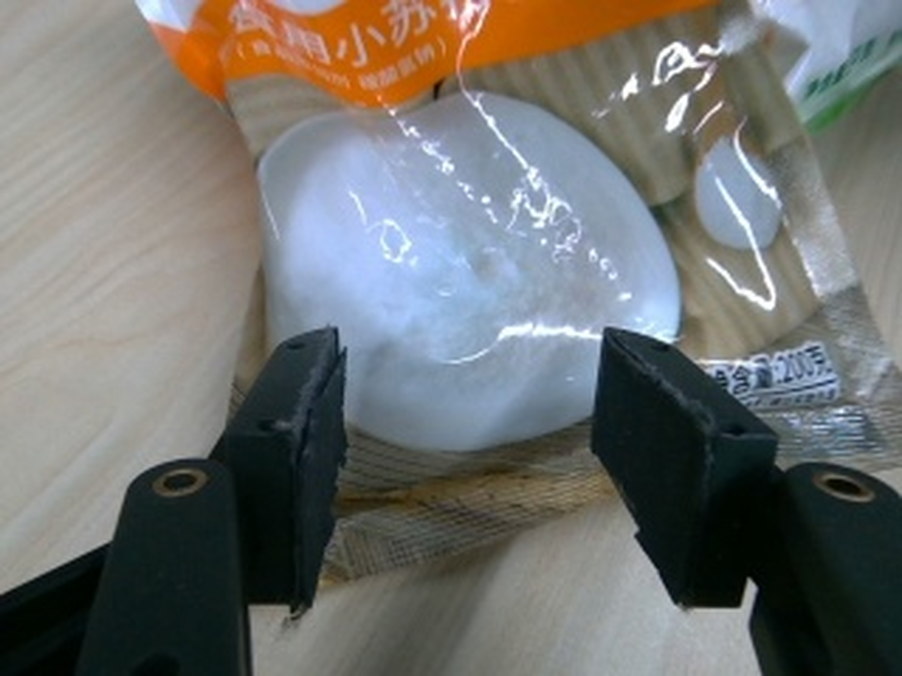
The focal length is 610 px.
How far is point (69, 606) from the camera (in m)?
0.06
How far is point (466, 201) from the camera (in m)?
0.13
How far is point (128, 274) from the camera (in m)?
0.16
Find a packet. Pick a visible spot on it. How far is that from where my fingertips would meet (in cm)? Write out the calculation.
Where the fingertips would meet: at (469, 378), depth ≈ 11.4 cm
Packet: at (539, 176), depth ≈ 13.5 cm
Ahead = object depth - fingertip depth = 13.5 - 11.4 = 2.1 cm
Right of the fingertips ≈ 1.7 cm
Down from the fingertips ≈ -4.3 cm
Distance = sqrt(ahead^2 + right^2 + down^2) = sqrt(2.1^2 + 1.7^2 + (-4.3)^2) = 5.1 cm
